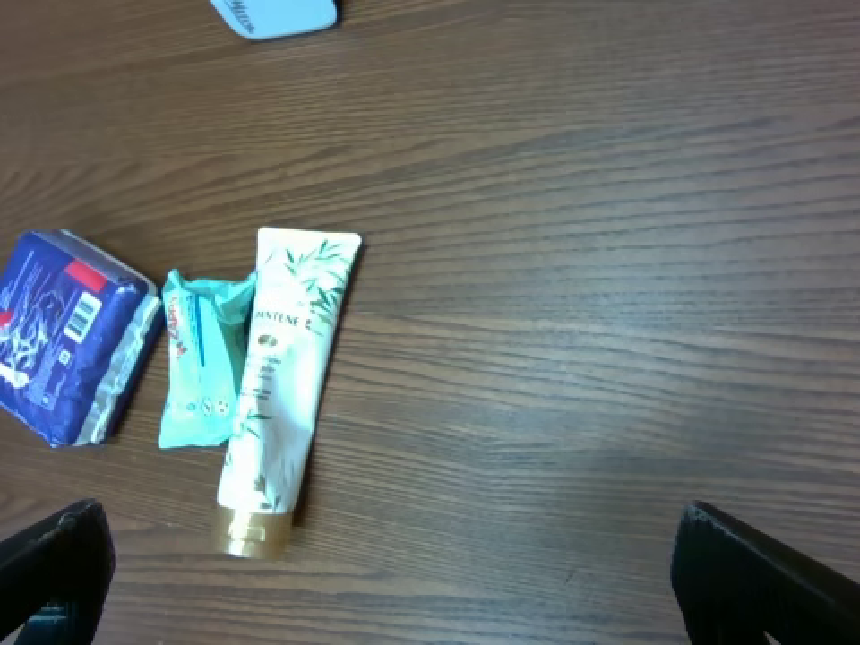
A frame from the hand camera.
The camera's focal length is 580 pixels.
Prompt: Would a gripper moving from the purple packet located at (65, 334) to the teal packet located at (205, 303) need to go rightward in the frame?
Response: yes

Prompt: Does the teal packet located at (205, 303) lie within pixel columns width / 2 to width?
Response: no

